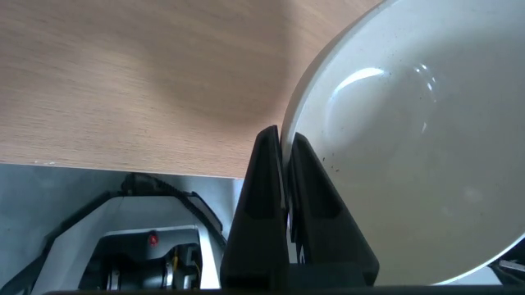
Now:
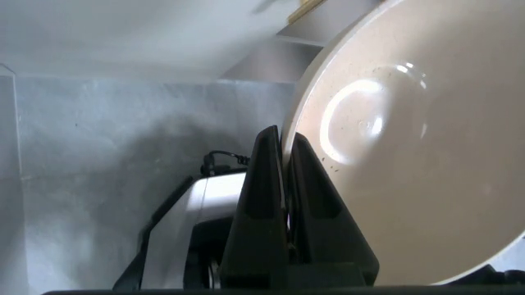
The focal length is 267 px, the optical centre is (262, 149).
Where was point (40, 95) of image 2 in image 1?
out of view
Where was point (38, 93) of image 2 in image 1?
out of view
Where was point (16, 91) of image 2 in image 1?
out of view
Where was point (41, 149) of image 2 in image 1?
out of view
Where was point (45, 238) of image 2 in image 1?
out of view
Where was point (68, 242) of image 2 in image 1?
out of view
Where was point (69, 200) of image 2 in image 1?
out of view
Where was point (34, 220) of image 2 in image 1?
out of view
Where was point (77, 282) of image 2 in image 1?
out of view
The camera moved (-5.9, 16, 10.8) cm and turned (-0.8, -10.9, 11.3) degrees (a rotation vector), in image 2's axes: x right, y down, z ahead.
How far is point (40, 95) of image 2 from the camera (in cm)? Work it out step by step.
Match in image 1: out of view, so can't triangulate
Estimated depth ≈ 58.9 cm
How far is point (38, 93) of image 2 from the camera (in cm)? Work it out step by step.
Match in image 1: out of view, so can't triangulate
Estimated depth ≈ 58.8 cm
